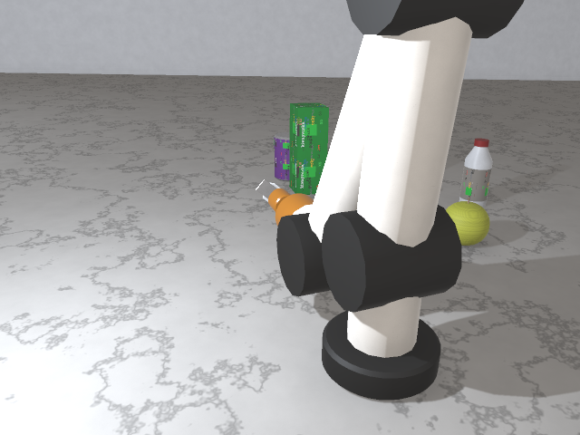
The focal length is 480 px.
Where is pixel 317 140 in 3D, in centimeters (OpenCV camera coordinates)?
(6.2, -17.1, 105.4)

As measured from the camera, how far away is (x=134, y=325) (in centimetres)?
61.4

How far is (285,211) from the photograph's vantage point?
682 millimetres

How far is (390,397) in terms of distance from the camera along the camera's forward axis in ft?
1.57

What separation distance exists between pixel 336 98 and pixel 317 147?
1.71 meters

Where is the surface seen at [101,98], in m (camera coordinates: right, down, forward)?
(-0.942, -0.597, 2.468)

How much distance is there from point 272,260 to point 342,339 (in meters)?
0.28

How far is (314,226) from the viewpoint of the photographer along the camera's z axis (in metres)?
0.55

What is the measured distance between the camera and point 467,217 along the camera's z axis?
31.39 inches

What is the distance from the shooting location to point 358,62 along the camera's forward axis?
16.69 inches

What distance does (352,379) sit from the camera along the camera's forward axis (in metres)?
0.48

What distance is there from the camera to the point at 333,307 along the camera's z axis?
0.65 metres

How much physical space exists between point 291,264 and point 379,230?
170mm

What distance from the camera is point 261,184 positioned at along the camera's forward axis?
0.74 meters

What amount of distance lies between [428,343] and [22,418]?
41.0 cm

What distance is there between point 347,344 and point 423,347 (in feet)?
0.27

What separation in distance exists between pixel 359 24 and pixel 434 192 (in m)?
0.16

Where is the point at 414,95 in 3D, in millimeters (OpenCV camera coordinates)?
(101, -99, 382)
